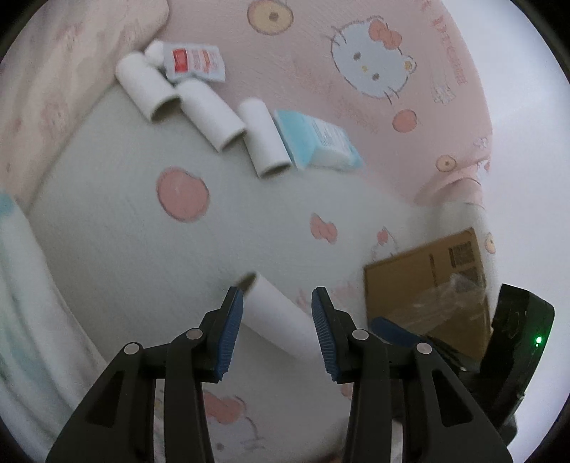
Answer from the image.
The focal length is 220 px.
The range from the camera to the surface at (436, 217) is 50 cm.
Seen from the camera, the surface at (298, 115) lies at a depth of 28 cm.
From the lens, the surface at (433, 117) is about 37 cm away.
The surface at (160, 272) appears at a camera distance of 17 cm.
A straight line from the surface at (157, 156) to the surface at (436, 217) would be 64 cm long.
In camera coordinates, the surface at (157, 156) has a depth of 19 cm.
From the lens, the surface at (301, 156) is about 28 cm away.
